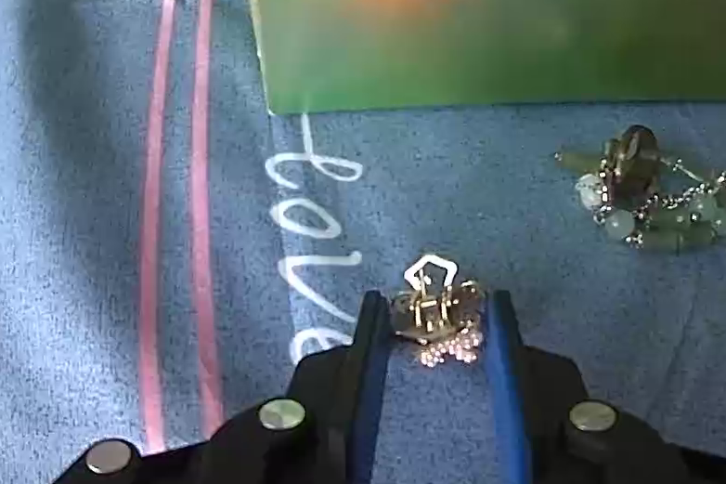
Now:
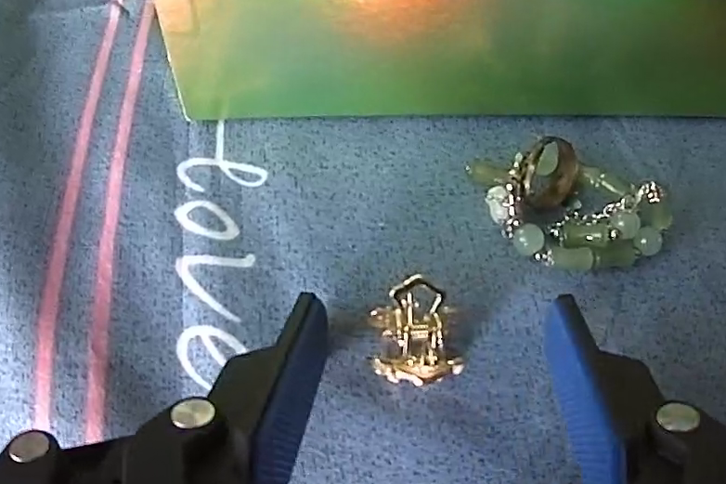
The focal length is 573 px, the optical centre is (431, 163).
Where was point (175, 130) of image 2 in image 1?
[256, 124]
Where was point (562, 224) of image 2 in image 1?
[646, 208]
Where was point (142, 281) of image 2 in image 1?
[245, 285]
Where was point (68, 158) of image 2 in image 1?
[141, 159]
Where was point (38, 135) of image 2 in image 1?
[104, 135]
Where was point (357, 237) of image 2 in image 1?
[460, 228]
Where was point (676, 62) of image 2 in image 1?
out of view
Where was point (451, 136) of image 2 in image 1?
[535, 123]
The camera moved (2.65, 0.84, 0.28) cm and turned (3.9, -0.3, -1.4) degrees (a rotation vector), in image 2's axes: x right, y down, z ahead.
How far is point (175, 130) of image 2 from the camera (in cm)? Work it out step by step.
Same point in image 1: (256, 124)
Lens distortion: too large to triangulate
Estimated depth ≈ 15.6 cm
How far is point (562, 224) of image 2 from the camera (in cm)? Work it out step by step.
Same point in image 1: (646, 208)
Lens distortion: too large to triangulate
Estimated depth ≈ 14.8 cm
